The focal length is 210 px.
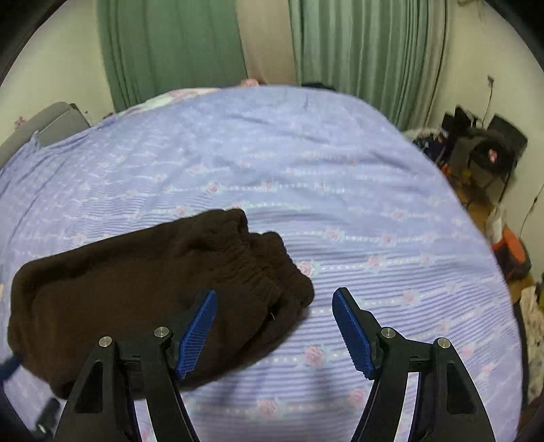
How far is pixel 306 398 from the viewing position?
15.3cm

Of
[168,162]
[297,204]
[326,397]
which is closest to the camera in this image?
[326,397]

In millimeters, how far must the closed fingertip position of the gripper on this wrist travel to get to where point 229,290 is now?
62

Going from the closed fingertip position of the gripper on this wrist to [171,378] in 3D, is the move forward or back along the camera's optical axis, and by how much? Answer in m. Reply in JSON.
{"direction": "back", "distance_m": 0.079}

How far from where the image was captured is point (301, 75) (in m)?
1.404

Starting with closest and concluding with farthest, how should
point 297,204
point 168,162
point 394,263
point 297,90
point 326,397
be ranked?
point 326,397 < point 394,263 < point 297,204 < point 168,162 < point 297,90

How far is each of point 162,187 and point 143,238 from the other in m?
0.165

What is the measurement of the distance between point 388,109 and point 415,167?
1.654m

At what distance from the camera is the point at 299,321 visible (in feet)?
0.675

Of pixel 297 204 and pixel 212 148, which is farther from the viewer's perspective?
pixel 212 148

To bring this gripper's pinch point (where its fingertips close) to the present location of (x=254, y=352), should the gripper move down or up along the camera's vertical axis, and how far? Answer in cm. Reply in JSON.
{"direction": "down", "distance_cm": 7.8}

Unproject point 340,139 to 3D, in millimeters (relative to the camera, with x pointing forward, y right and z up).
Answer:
(477, 168, 239)

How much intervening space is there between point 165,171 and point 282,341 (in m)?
0.377

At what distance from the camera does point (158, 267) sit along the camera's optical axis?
0.209 metres

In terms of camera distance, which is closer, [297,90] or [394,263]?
[394,263]

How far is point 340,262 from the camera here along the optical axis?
0.251m

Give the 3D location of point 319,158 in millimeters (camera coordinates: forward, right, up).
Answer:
(400, 90, 152)

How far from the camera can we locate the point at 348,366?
0.172 meters

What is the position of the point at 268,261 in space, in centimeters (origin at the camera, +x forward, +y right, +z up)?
(19.6, -0.6, -2.7)

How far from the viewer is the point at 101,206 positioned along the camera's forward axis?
12.40 inches

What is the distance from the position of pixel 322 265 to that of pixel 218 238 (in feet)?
0.424

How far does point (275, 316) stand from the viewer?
0.180m

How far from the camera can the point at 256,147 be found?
0.428 meters

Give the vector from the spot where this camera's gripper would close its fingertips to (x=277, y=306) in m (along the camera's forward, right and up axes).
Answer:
(0.052, 0.002, -0.029)

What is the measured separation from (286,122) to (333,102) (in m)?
0.386

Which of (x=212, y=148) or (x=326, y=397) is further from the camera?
(x=212, y=148)

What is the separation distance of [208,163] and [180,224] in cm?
21.8
